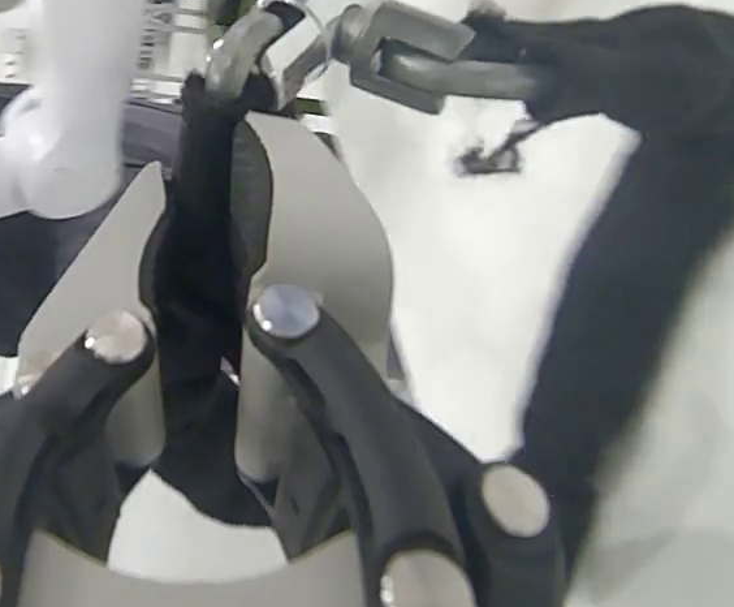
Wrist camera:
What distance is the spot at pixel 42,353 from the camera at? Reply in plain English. The scene depth at the spot at pixel 42,353 is 8.1 cm.
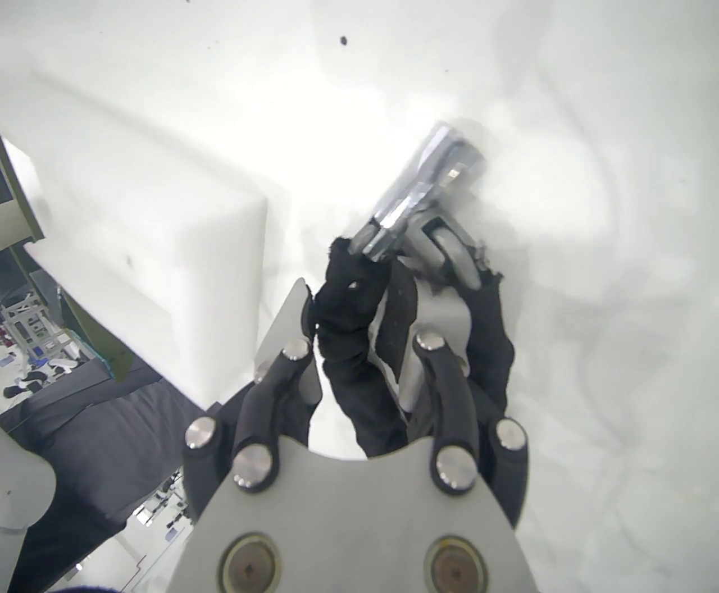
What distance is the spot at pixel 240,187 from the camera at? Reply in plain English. The scene depth at the spot at pixel 240,187 is 13.4 cm.
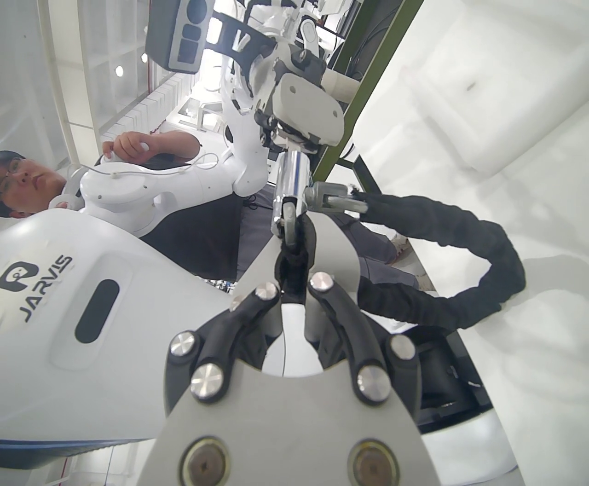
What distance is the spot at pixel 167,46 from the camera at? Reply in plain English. The scene depth at the spot at pixel 167,46 is 15.4 cm.
